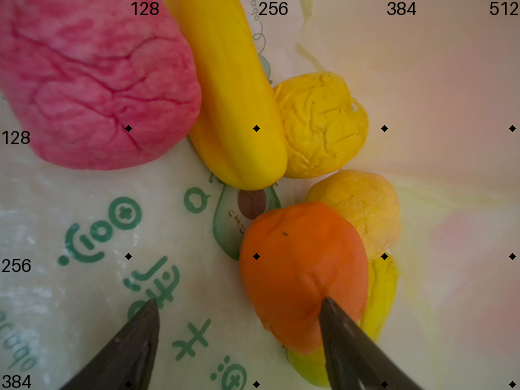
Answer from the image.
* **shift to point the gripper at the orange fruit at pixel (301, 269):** Right 30 millimeters and up 11 millimeters.
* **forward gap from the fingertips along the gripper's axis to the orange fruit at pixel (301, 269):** 11 millimeters.
